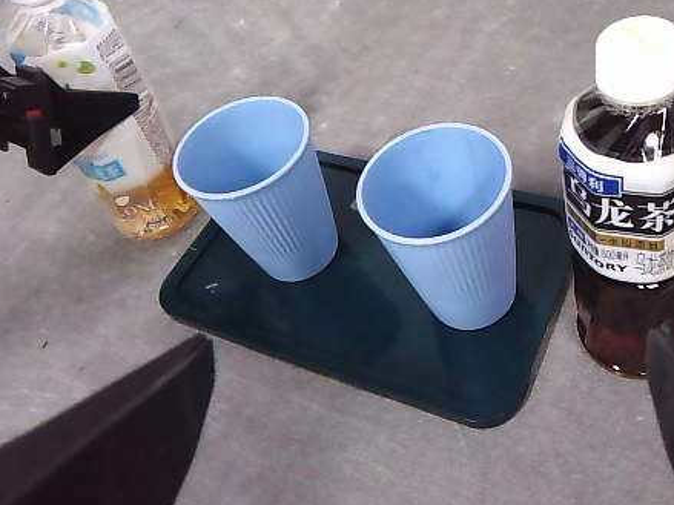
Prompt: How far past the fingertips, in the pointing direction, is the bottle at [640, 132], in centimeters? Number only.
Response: 14.2

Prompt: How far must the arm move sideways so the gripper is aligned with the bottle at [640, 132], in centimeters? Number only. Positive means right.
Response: 7.7

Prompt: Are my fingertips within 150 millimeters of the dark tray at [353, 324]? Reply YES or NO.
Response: NO.

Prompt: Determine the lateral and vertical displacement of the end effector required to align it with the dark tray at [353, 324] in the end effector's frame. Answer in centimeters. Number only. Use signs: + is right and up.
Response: [-4.8, -16.4]

